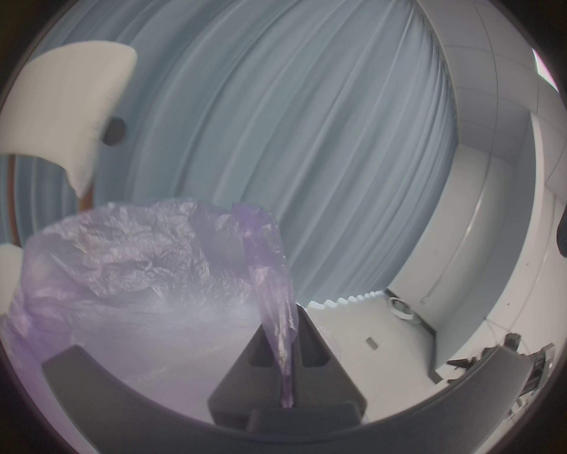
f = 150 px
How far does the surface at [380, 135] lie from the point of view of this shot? 56.4 centimetres.
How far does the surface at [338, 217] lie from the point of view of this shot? 67.0 centimetres.
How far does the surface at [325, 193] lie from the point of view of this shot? 53.6 centimetres.
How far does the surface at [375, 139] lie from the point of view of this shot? 57.5 centimetres.
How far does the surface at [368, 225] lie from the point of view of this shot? 81.4 centimetres.
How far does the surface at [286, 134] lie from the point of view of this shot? 40.6 centimetres.
